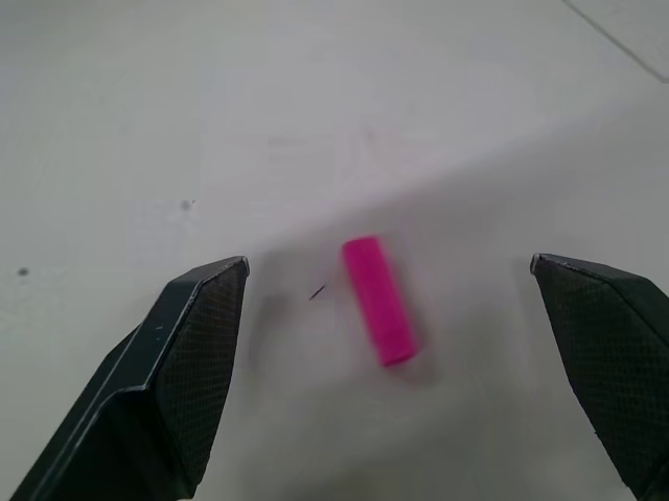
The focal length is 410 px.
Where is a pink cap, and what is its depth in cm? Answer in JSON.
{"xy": [378, 302], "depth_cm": 10.9}
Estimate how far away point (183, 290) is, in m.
0.074
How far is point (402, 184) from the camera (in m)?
0.130
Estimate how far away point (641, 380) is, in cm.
6.5
